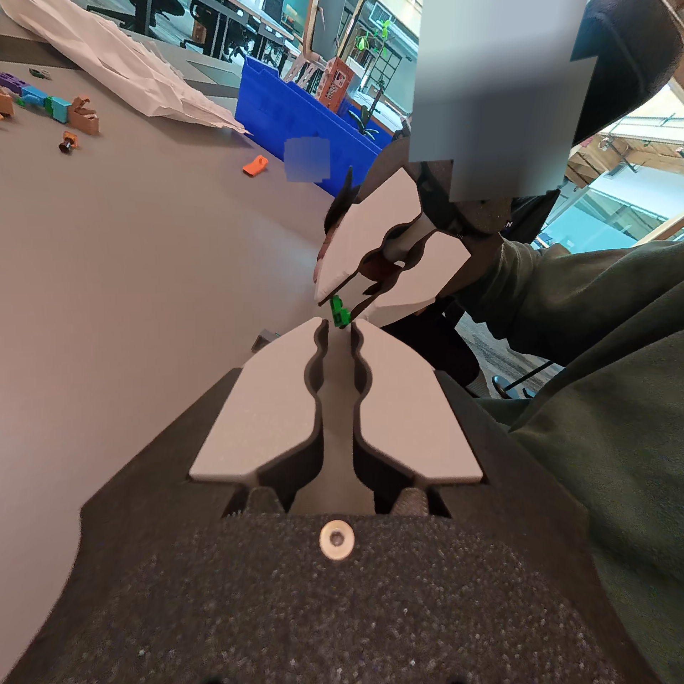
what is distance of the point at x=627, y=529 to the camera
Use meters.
About 0.172 meters
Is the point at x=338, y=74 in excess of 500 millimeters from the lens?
Yes
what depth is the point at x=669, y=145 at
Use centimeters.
About 429.5 centimeters
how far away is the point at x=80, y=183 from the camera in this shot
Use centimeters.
About 22.7 centimeters
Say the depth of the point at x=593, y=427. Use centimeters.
About 21.9 centimeters
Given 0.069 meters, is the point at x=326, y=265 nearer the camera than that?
No
